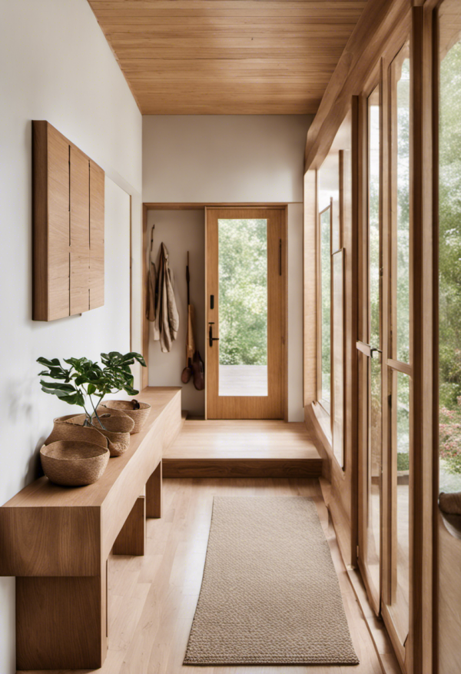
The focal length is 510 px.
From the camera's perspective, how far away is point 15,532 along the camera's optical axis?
163 centimetres

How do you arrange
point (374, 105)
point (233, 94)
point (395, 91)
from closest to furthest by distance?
point (395, 91), point (374, 105), point (233, 94)

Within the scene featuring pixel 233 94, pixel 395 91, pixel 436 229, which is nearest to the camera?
pixel 436 229

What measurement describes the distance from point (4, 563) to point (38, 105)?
1650 millimetres

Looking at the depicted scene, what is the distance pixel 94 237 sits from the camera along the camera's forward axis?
262 centimetres

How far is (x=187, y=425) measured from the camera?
448cm

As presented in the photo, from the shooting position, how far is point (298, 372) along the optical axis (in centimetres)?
451

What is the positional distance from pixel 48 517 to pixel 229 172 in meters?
3.44

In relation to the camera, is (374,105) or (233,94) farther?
(233,94)

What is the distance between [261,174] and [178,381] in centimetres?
203

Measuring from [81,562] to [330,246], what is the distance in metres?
2.59

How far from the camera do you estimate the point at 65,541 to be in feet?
5.34

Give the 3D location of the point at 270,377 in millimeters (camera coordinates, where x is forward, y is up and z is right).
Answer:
(4676, -374, 370)

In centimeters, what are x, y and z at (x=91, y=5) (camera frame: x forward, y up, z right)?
(268, 174, -73)

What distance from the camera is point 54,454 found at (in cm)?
191

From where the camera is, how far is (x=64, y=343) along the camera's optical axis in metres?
2.27

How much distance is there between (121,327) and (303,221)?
1905 mm

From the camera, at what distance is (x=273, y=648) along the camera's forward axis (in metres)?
1.86

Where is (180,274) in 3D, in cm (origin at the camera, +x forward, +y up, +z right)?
(481, 59, -47)

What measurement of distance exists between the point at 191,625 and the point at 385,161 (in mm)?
1928

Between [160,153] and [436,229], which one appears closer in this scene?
[436,229]

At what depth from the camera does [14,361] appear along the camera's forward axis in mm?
1763

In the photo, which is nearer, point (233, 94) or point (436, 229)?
point (436, 229)
